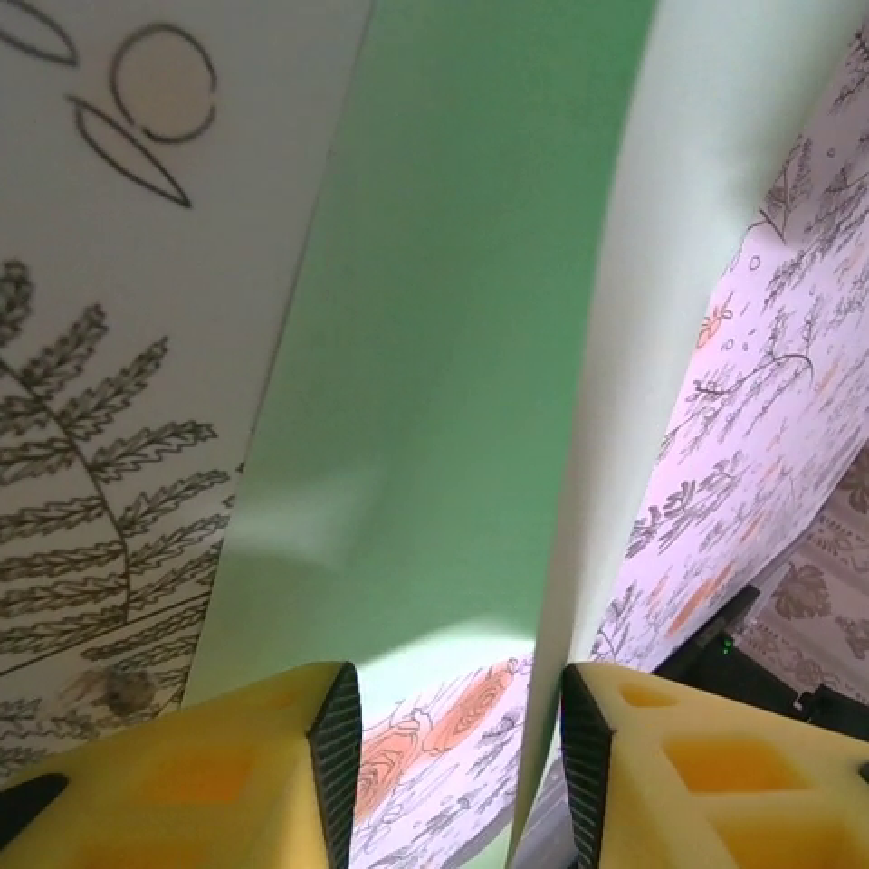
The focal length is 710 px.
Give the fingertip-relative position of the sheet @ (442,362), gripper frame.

I can touch the sheet @ (442,362) with my fingertips by moving 0.3 centimeters to the left, 4.2 centimeters up and 1.2 centimeters forward.

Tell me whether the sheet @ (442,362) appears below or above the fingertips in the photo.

In the photo, the sheet @ (442,362) is above the fingertips.

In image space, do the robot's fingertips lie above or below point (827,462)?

In the picture, the robot's fingertips are below point (827,462).

